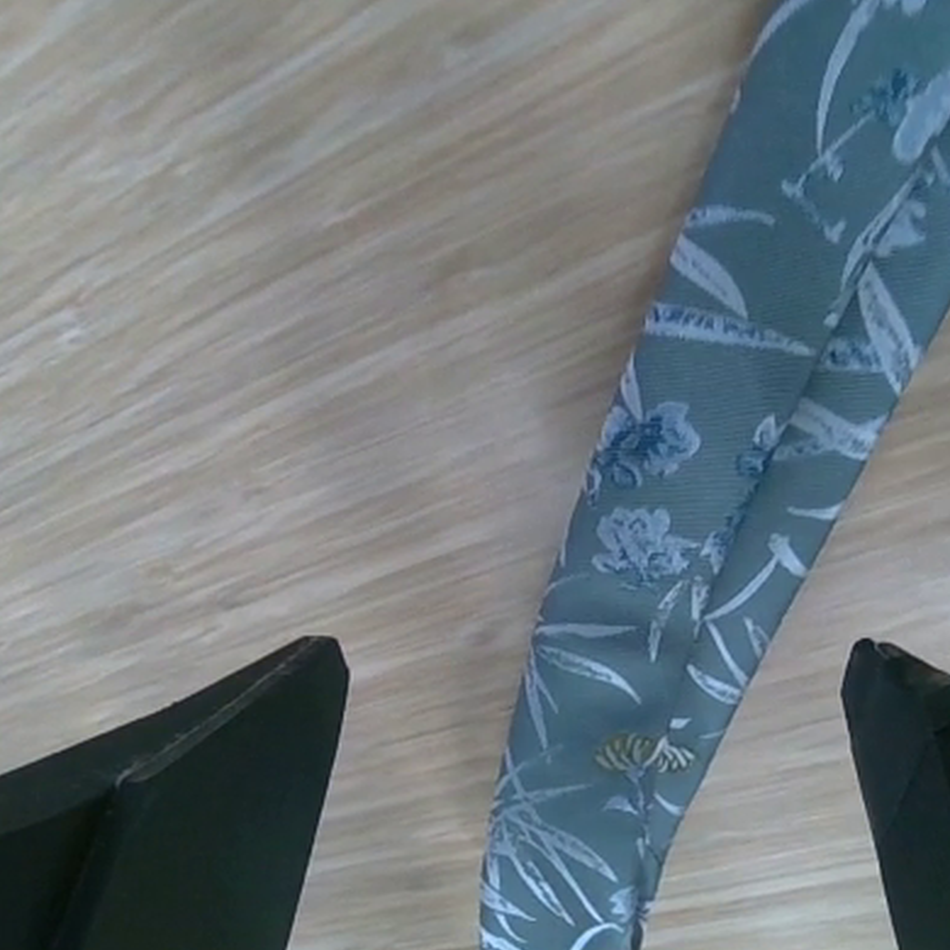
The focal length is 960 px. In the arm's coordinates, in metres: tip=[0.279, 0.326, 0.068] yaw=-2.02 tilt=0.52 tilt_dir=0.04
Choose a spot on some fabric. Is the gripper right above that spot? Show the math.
Fabric: pixel (902, 93)
Going straight down, the gripper lands at: (648, 572)
Offset right in the picture ≈ 0.037 m
Offset up in the picture ≈ 0.084 m
Picture right, in the arm's axes = (cos(yaw), sin(yaw)) = (cos(-2.02), sin(-2.02)) = (-0.434, -0.901)
Picture up, in the arm's axes = (-sin(yaw), cos(yaw)) = (0.901, -0.434)
Move = offset right × picture right + offset up × picture up = 0.037 × (-0.434, -0.901) + 0.084 × (0.901, -0.434) = (0.060, -0.070) m
Target = tip + move = (0.279, 0.326) + (0.060, -0.070) = (0.339, 0.256) m
Distance to move = √(0.060² + (-0.070)²) = 0.092 m
Lined up (within 0.02 m)? 0.092 ≥ 0.02, so no
